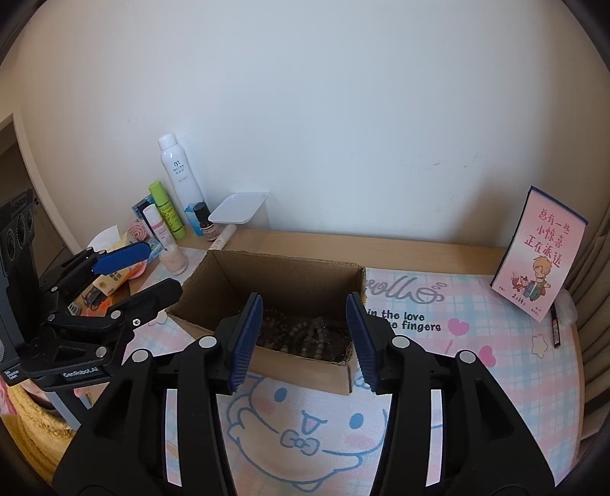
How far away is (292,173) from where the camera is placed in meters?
0.394

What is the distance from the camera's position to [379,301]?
309mm

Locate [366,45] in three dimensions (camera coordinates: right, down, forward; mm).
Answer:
(85, -264, 225)

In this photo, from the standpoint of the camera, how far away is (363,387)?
0.737 ft

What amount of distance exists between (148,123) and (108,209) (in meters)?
0.504

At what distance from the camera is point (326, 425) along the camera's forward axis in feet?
0.646

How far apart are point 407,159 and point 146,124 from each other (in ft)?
1.757

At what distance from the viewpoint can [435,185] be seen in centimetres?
32.3

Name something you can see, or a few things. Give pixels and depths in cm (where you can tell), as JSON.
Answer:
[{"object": "mat", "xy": [477, 336], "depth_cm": 22.7}, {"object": "pink card", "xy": [540, 248]}, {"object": "white plastic tub", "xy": [238, 208], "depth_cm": 41.7}, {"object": "open cardboard box", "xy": [225, 271], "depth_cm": 28.4}]

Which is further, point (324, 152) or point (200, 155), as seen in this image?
point (200, 155)

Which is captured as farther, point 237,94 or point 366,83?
point 237,94

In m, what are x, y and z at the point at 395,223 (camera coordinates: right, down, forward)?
(0.161, -0.034, 0.390)

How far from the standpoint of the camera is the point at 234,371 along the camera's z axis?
7.0 cm

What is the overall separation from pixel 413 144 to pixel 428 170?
4.7cm

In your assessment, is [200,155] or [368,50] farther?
[200,155]

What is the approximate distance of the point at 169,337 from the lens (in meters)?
0.313

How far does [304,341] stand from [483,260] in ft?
1.065

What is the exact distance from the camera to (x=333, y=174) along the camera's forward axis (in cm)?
37.2
